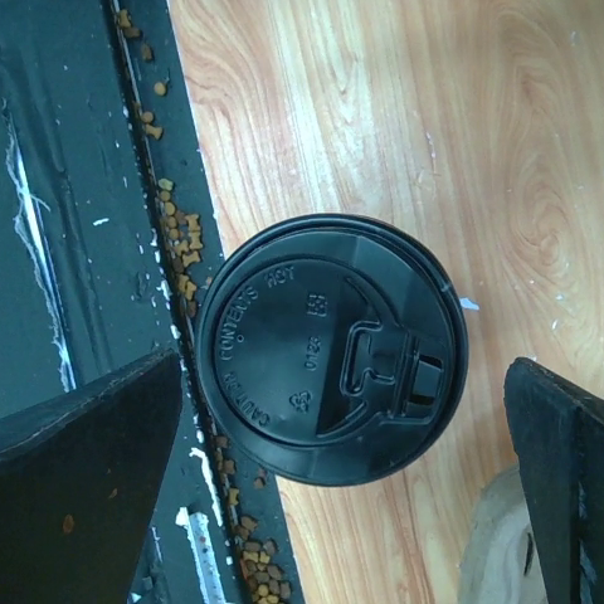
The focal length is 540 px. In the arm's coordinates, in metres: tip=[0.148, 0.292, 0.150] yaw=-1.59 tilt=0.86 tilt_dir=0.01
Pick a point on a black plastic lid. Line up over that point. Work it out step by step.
Black plastic lid: pixel (334, 342)
Spot straight below the gripper: (346, 356)
Error right in the image ≈ -0.004 m
Error up in the image ≈ 0.005 m
Image right, in the arm's axes = (cos(yaw), sin(yaw)) = (cos(-1.59), sin(-1.59)) = (-0.019, -1.000)
Image up, in the arm's axes = (-sin(yaw), cos(yaw)) = (1.000, -0.019)
Move = error right × image right + error up × image up = -0.004 × (-0.019, -1.000) + 0.005 × (1.000, -0.019) = (0.005, 0.004) m
New position = tip + move = (0.148, 0.292) + (0.005, 0.004) = (0.153, 0.296) m
Distance to move = √(0.005² + 0.004²) = 0.006 m
Already lined up (within 0.02 m)? 0.006 < 0.02, so yes
